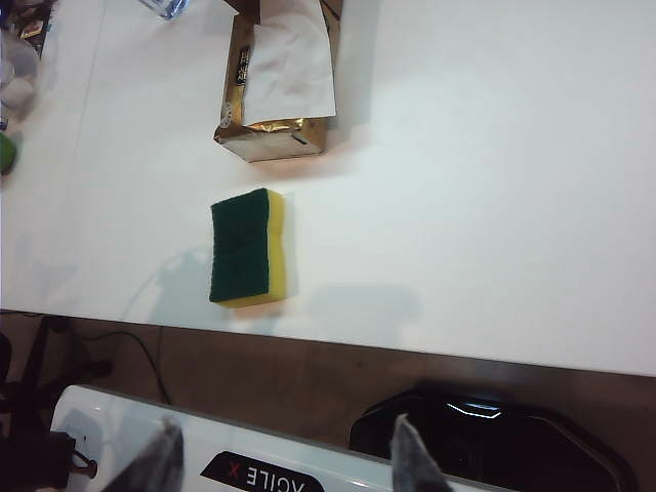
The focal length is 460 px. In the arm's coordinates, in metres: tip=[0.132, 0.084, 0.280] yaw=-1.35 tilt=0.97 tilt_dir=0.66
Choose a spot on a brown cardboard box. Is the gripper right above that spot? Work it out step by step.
Brown cardboard box: at (279, 138)
Where the gripper would land: (608, 393)
Offset right in the image ≈ -0.187 m
Offset up in the image ≈ 0.222 m
Image right, in the arm's axes = (cos(yaw), sin(yaw)) = (cos(-1.35), sin(-1.35)) = (0.219, -0.976)
Image up, in the arm's axes = (-sin(yaw), cos(yaw)) = (0.976, 0.219)
Move = offset right × image right + offset up × image up = -0.187 × (0.219, -0.976) + 0.222 × (0.976, 0.219) = (0.176, 0.231) m
Target = tip + move = (0.132, 0.084) + (0.176, 0.231) = (0.308, 0.315) m
Distance to move = √(0.176² + 0.231²) = 0.290 m
Lined up (within 0.02 m)? 0.290 ≥ 0.02, so no
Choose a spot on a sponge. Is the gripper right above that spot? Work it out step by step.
Sponge: at (249, 258)
Where the gripper would land: (608, 393)
Offset right in the image ≈ -0.228 m
Offset up in the image ≈ 0.118 m
Image right, in the arm's axes = (cos(yaw), sin(yaw)) = (cos(-1.35), sin(-1.35)) = (0.219, -0.976)
Image up, in the arm's axes = (-sin(yaw), cos(yaw)) = (0.976, 0.219)
Move = offset right × image right + offset up × image up = -0.228 × (0.219, -0.976) + 0.118 × (0.976, 0.219) = (0.065, 0.248) m
Target = tip + move = (0.132, 0.084) + (0.065, 0.248) = (0.197, 0.332) m
Distance to move = √(0.065² + 0.248²) = 0.256 m
Lined up (within 0.02 m)? 0.256 ≥ 0.02, so no
